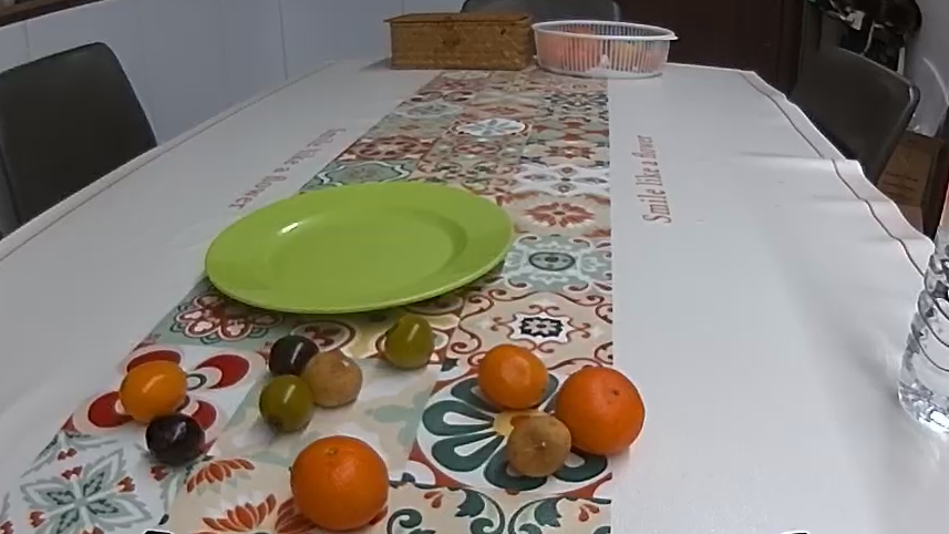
- What's the minimum gripper opening that fits around the big orange located at (340, 472)?
- The breadth of the big orange located at (340, 472) is about 3.9 cm.
- Between the plate located at (389, 243) and the white basket located at (574, 48), which is nearer the lens?
- The nearer to the camera, of the white basket located at (574, 48) and the plate located at (389, 243), is the plate.
